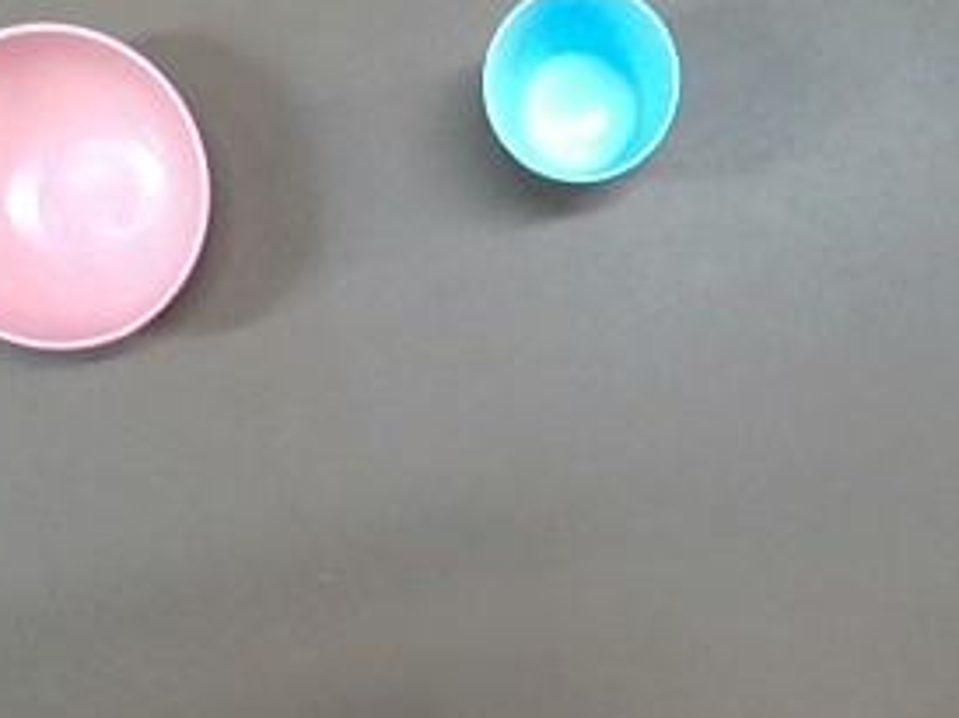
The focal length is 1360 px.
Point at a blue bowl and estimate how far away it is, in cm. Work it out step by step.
Position in the image: (579, 68)
Edge pixels: (484, 84), (677, 84)
Span in the image = 677 - 484 = 193 px
True span ≈ 8.2 cm
Distance from the camera = focal length * true span / span in the image = 1360 * 8.2 / 193 = 57.8 cm
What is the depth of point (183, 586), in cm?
65.0
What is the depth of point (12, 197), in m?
0.614
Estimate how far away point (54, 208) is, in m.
0.619
